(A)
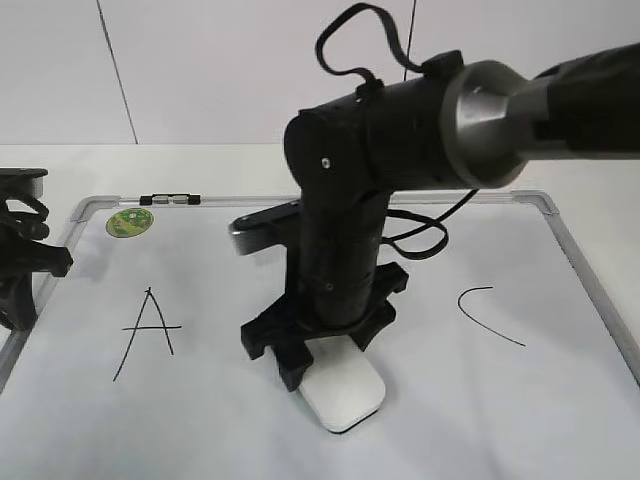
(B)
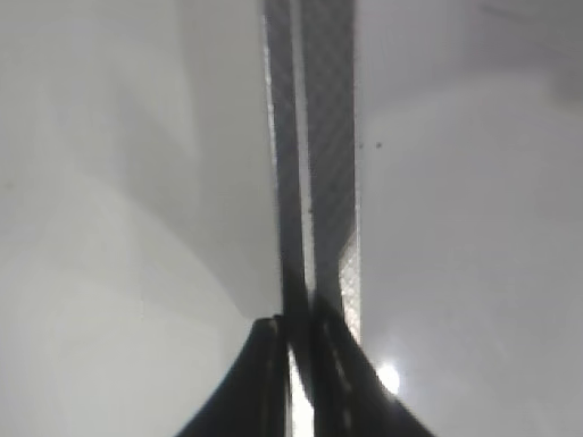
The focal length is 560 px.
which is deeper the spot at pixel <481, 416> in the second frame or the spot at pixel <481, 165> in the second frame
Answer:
spot at pixel <481, 416> in the second frame
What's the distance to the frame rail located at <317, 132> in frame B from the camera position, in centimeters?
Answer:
11.1
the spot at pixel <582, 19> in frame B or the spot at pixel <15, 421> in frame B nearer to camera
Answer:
spot at pixel <582, 19> in frame B
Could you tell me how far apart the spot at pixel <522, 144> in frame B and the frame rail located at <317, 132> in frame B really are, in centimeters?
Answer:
3.9
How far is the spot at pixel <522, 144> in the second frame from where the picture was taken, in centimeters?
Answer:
10.7
